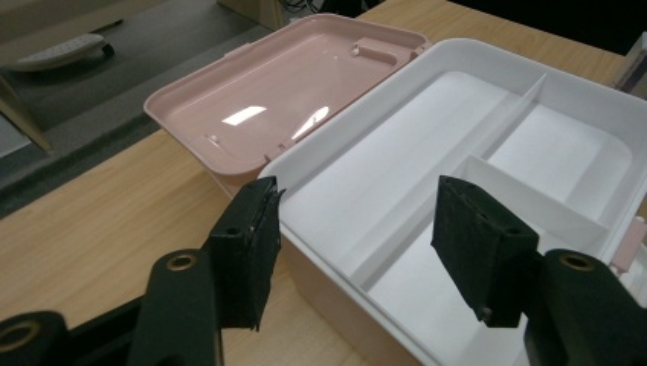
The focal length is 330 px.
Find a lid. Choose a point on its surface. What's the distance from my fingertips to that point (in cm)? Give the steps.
Where the fingertips would meet: pixel (352, 205), depth ≈ 11.4 cm
Lid: pixel (238, 110), depth ≈ 29.0 cm
Ahead = object depth - fingertip depth = 29.0 - 11.4 = 17.6 cm
Right of the fingertips ≈ -8.4 cm
Down from the fingertips ≈ -7.1 cm
Straight-line distance = √(ahead² + right² + down²) = √(17.6² + (-8.4)² + (-7.1)²) = 20.8 cm
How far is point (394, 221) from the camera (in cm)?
19.1
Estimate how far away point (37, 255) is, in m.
0.309
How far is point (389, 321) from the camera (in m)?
0.138
